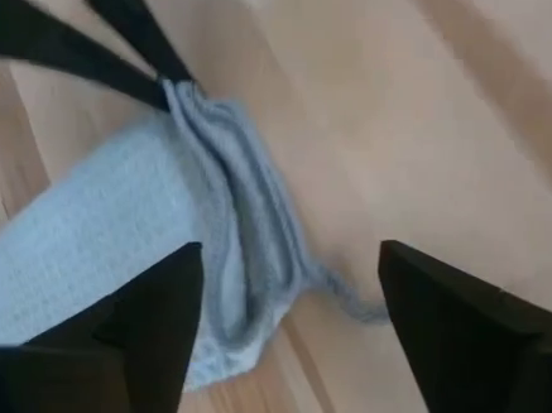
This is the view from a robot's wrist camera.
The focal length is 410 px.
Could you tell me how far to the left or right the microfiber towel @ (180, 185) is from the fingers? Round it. Left by 4 cm.
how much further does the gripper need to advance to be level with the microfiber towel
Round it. Approx. 5 cm.
